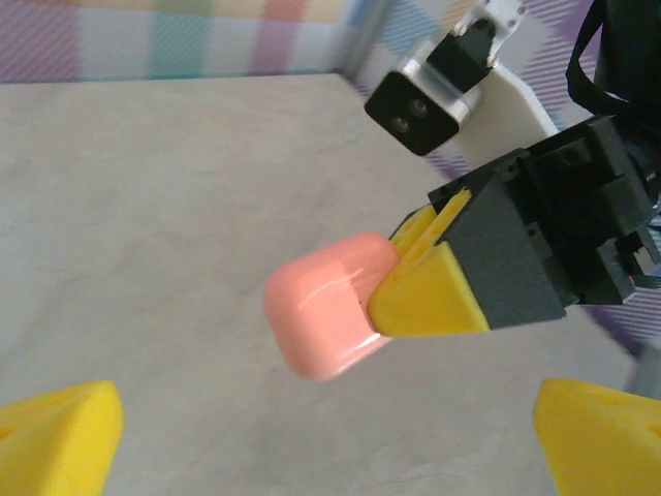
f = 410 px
Q: Compare the spot at pixel (x=316, y=93) with the spot at pixel (x=555, y=293): which one is closer to the camera?
A: The spot at pixel (x=555, y=293) is in front.
Q: Compare the spot at pixel (x=80, y=66) with the spot at pixel (x=167, y=430): which one is closer to the camera?
A: The spot at pixel (x=167, y=430) is in front.
Q: Compare the spot at pixel (x=509, y=427) with the spot at pixel (x=541, y=336): which one is closer to the camera?
A: The spot at pixel (x=509, y=427) is in front.
Q: In this image, is the spot at pixel (x=279, y=93) over 0.87 metres away from the camera? Answer yes or no.
A: no
